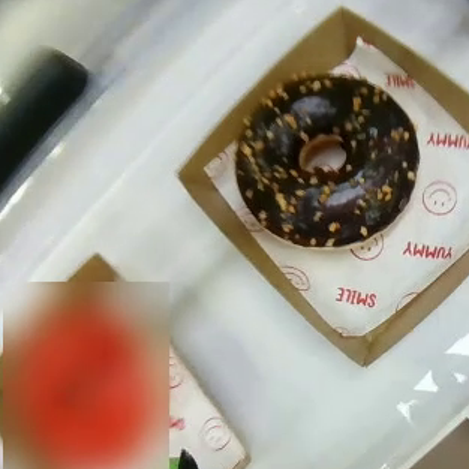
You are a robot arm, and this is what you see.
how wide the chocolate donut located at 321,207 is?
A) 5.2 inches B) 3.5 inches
B
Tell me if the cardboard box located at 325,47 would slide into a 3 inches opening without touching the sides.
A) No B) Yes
A
